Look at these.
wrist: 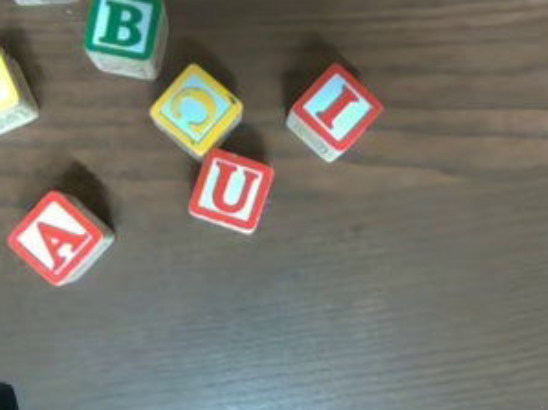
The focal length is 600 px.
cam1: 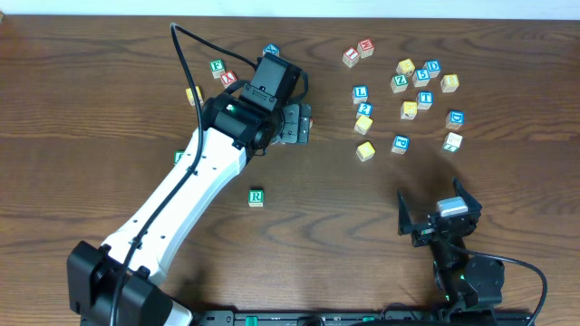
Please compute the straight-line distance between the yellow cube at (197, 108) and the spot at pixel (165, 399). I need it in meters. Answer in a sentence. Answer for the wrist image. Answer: The distance is about 0.136 m.
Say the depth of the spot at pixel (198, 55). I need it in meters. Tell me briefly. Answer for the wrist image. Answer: Depth: 0.290 m.
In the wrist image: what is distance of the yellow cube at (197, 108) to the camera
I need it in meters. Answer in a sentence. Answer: That's 0.257 m.
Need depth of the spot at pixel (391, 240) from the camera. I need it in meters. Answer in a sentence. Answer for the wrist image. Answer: That's 0.292 m.
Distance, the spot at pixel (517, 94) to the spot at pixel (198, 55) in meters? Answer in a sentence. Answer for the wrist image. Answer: It comes to 0.163 m.
